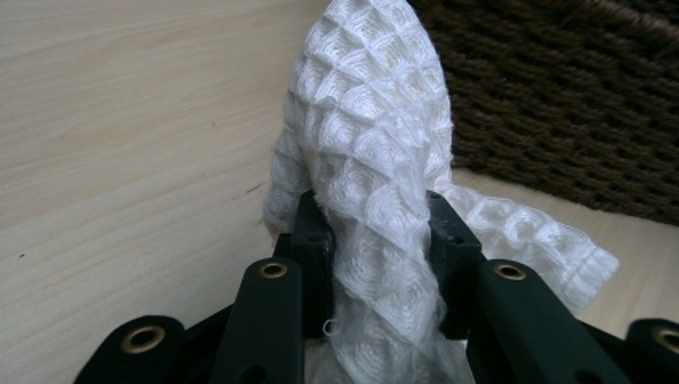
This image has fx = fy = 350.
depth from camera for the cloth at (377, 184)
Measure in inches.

Around 3.0 inches.

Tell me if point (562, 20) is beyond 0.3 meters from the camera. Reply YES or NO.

NO.

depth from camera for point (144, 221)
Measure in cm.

Around 16.8 centimeters.

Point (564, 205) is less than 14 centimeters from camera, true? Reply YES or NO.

NO.

